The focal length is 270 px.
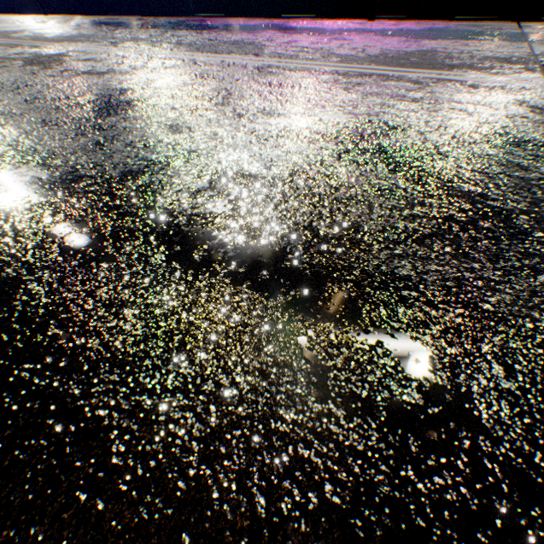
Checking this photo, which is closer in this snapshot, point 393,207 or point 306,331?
point 306,331

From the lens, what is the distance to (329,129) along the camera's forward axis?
85.5 inches

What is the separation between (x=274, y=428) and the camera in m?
0.71

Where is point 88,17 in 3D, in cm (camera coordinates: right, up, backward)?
(-852, 1181, -1268)

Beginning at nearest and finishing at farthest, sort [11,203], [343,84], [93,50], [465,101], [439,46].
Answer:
[11,203]
[465,101]
[343,84]
[439,46]
[93,50]

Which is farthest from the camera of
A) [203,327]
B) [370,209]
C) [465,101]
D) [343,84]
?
[343,84]

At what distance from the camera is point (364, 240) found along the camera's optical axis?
1.22 m

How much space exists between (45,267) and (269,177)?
120 cm

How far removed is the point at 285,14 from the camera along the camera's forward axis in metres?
9.40

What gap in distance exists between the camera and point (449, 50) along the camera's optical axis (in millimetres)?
4476

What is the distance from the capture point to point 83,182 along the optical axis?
166cm

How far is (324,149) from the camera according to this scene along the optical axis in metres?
1.90

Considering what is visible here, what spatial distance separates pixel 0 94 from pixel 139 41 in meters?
4.41

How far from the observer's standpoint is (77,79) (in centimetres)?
362

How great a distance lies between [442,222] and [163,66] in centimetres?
472

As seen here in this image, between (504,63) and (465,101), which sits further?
(504,63)

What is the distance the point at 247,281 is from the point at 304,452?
0.59 metres

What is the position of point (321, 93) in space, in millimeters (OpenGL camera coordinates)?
(523, 1888, -2894)

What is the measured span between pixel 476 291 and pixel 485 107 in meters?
2.43

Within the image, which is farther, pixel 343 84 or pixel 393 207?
pixel 343 84

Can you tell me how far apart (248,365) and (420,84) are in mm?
3660

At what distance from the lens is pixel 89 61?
179 inches

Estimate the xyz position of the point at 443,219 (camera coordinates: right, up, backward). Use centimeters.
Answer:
(83, 26, -132)
